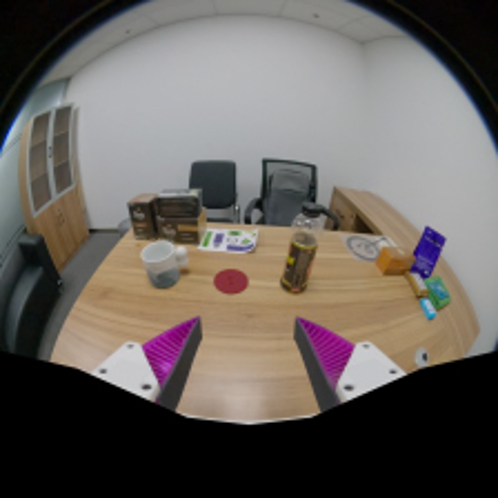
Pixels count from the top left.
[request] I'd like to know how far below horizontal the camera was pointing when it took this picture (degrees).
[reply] 35 degrees
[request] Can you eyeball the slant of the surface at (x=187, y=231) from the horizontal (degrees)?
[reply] 88 degrees
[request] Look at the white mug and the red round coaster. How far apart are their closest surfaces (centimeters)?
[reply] 8 cm
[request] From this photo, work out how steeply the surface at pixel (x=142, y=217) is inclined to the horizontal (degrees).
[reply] 89 degrees
